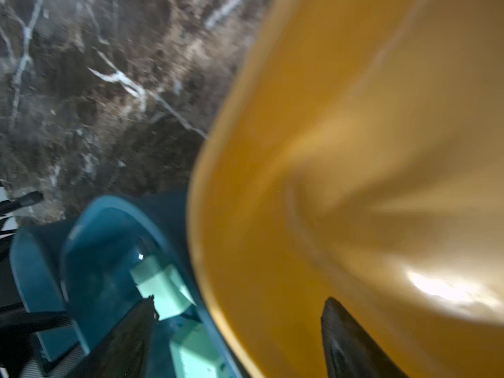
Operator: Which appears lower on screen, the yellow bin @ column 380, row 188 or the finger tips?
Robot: the finger tips
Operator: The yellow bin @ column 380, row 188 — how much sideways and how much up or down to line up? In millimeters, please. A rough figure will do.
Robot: 65 to the right and 35 up
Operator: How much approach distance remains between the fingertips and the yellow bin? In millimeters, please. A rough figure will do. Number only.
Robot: 30
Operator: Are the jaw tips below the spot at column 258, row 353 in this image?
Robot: no
